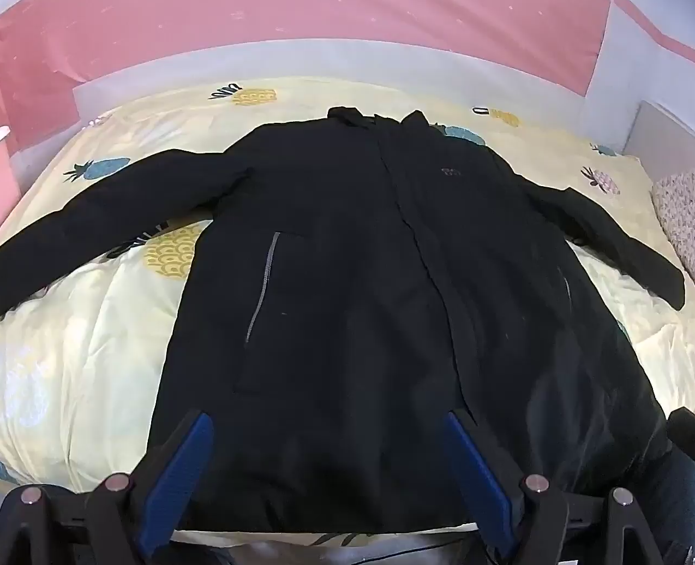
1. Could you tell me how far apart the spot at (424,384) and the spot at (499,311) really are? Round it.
11 cm
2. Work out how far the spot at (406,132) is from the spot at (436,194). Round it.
20 cm
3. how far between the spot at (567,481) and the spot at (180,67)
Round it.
112 cm
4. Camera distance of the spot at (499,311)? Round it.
29 cm
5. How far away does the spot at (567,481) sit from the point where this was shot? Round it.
20 cm
